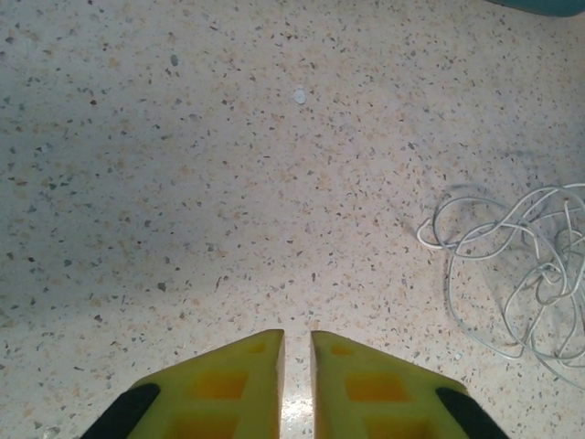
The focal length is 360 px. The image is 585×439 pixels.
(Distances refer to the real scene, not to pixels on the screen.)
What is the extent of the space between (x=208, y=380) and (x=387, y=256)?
145mm

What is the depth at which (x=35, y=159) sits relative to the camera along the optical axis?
14.5 centimetres

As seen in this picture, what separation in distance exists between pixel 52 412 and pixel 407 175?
20.3cm

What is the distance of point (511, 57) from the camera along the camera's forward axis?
24.3cm

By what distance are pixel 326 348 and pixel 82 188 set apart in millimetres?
127

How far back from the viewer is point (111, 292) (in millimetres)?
151

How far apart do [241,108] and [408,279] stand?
129 mm

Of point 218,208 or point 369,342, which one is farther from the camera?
point 369,342

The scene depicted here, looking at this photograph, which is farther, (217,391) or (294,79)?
(294,79)

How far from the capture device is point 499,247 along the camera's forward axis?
22.6cm

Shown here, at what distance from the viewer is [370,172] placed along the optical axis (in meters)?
0.198

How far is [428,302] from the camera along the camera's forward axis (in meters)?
0.205

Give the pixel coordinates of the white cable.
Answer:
(521, 274)

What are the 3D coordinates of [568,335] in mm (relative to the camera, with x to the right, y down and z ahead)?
(189, 80, 241)

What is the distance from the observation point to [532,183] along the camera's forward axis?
24.1 cm

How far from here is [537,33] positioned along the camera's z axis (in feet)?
0.831

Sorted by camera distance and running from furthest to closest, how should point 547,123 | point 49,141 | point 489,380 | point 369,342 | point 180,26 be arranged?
point 547,123
point 489,380
point 369,342
point 180,26
point 49,141

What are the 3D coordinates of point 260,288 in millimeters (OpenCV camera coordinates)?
(-16, 34, 172)
